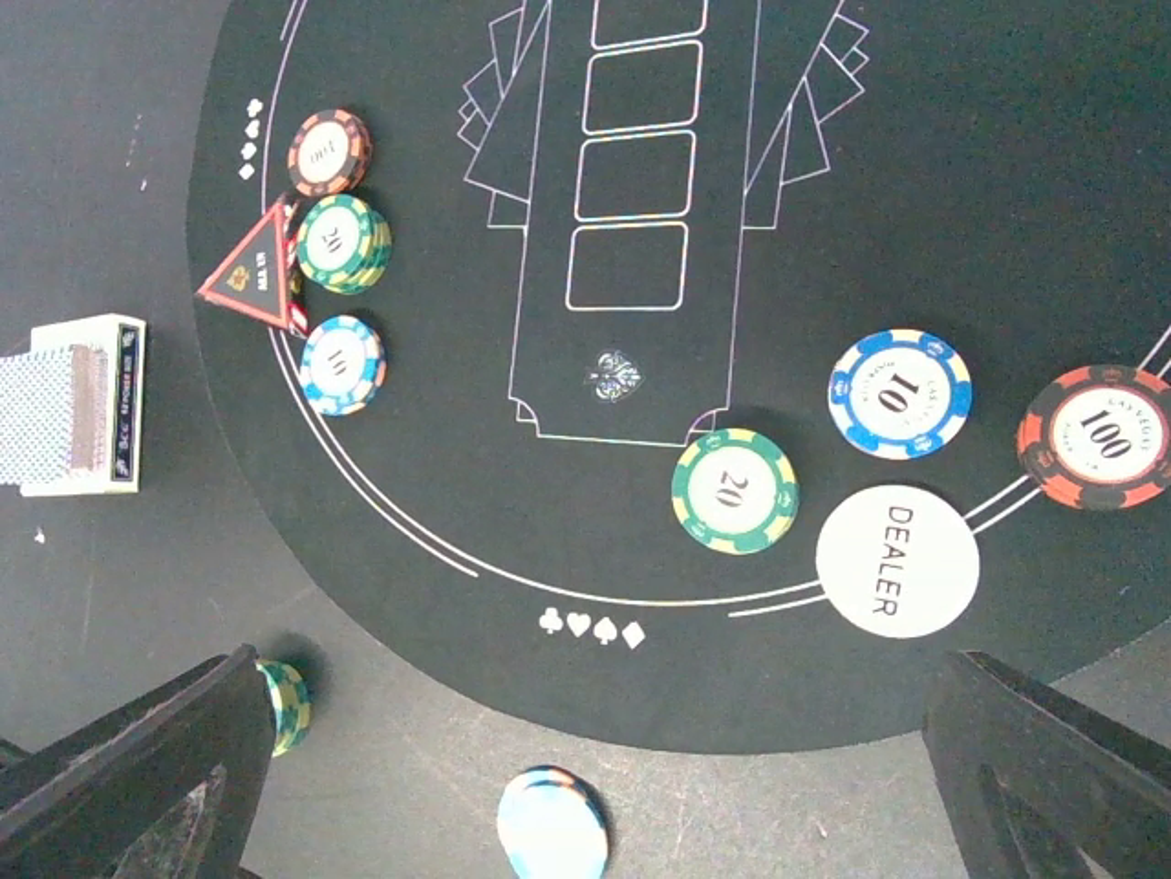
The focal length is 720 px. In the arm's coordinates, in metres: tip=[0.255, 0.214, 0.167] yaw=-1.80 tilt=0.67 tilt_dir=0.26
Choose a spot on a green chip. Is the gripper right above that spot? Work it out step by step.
Green chip: pixel (734, 486)
Going straight down, the gripper lands at: (761, 594)
Error right in the picture ≈ -0.005 m
Error up in the picture ≈ 0.036 m
Picture right, in the arm's axes = (cos(yaw), sin(yaw)) = (cos(-1.80), sin(-1.80)) = (-0.227, -0.974)
Picture up, in the arm's axes = (-sin(yaw), cos(yaw)) = (0.974, -0.227)
Move = error right × picture right + error up × picture up = -0.005 × (-0.227, -0.974) + 0.036 × (0.974, -0.227) = (0.036, -0.003) m
New position = tip + move = (0.255, 0.214) + (0.036, -0.003) = (0.291, 0.211) m
Length of the move = √(0.036² + (-0.003)²) = 0.036 m
Lined up (within 0.02 m)? 0.036 ≥ 0.02, so no
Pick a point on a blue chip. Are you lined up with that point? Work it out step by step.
Blue chip: pixel (901, 385)
Going straight down, the gripper lands at: (761, 594)
Error right in the picture ≈ 0.046 m
Error up in the picture ≈ 0.065 m
Picture right, in the arm's axes = (cos(yaw), sin(yaw)) = (cos(-1.80), sin(-1.80)) = (-0.227, -0.974)
Picture up, in the arm's axes = (-sin(yaw), cos(yaw)) = (0.974, -0.227)
Move = error right × picture right + error up × picture up = 0.046 × (-0.227, -0.974) + 0.065 × (0.974, -0.227) = (0.053, -0.060) m
New position = tip + move = (0.255, 0.214) + (0.053, -0.060) = (0.308, 0.154) m
Length of the move = √(0.053² + (-0.060)²) = 0.080 m
Lined up (within 0.02 m)? 0.080 ≥ 0.02, so no
